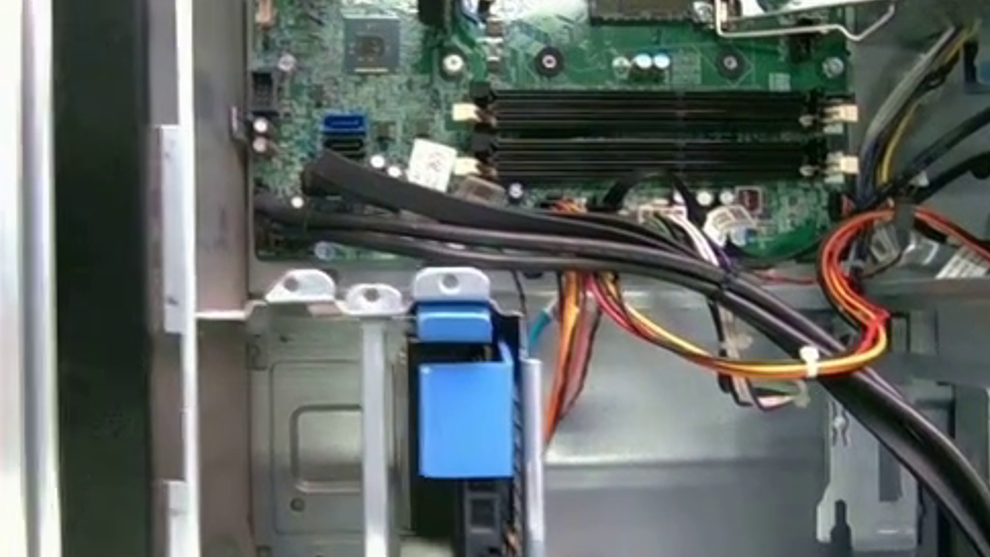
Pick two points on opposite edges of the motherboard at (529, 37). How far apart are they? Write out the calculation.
True size ~ 24.4 cm
Edges: (252, 37), (848, 37)
Apparent size = 848 - 252 = 596 px
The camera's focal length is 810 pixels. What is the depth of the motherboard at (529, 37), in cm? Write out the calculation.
Distance = focal length * true size / apparent size = 810 * 24.4 / 596 = 33.2 cm
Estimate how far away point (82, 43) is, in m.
0.165
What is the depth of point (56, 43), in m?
0.164
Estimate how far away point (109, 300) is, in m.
0.165
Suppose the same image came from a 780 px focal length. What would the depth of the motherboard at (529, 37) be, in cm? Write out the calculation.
Distance = focal length * true size / apparent size = 780 * 24.4 / 596 = 31.9 cm
